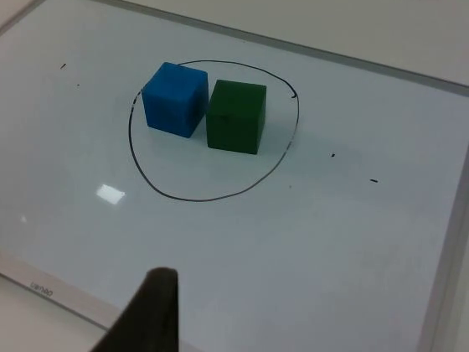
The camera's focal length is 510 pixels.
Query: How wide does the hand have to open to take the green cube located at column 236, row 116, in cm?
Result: approx. 5.4 centimeters
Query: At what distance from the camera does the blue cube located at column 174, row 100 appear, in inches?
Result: approx. 19.2 inches
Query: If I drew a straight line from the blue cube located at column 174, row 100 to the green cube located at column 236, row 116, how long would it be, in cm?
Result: approx. 6.3 centimeters
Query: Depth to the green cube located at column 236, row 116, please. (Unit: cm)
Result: approx. 46.8 centimeters
